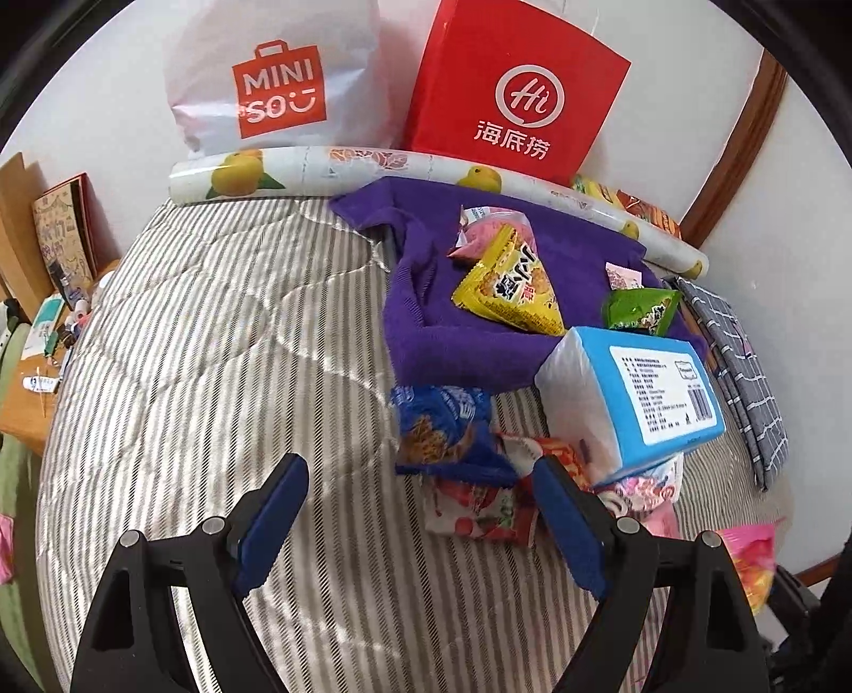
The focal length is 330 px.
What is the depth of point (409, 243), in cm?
24.4
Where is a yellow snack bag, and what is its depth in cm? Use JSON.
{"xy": [507, 287], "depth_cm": 21.2}
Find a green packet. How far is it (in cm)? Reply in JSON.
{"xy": [646, 311], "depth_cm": 25.0}
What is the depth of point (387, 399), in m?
0.19
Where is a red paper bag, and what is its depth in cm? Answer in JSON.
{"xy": [501, 102], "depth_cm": 26.7}
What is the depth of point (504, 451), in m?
0.16
